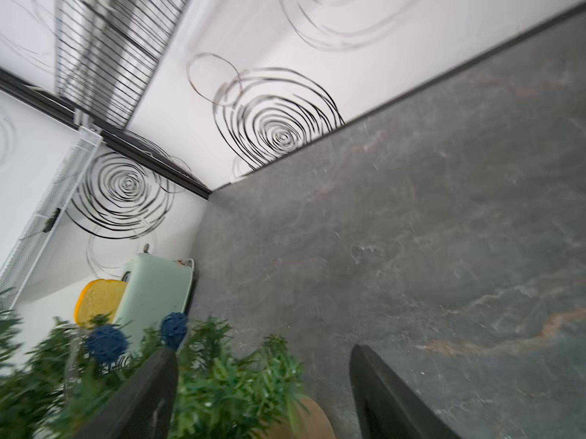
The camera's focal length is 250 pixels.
Quick one: depth of the spot at (30,270)? [inches]

19.0

Find the distance between the spot at (356,300) and the camera. [inches]

12.9

How distant is the spot at (45,168) from the spot at (356,300)? [inches]

32.1

Camera-wise, the spot at (45,168) or the spot at (128,34), which is closer?

spot at (128,34)

From the camera, how far is the spot at (476,369)? [inches]

9.2

What's the depth of the spot at (359,258) in this frame? [inches]

13.8

Camera-to-spot at (498,425) range? [inches]

8.4

